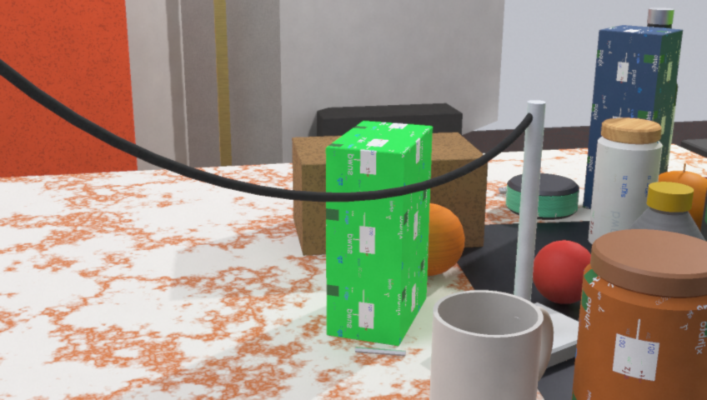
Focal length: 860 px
[request] The mug seen at column 488, row 356 closer than the can seen at column 550, row 196? Reply YES or NO.
[reply] YES.
[request] What distance separates pixel column 515, row 195 from the camera? Tell me briefly.
[reply] It's 1.003 m away.
[request] What's the distance from my viewpoint to pixel column 287, row 152? Tell me briefly.
[reply] 3.969 m or so.
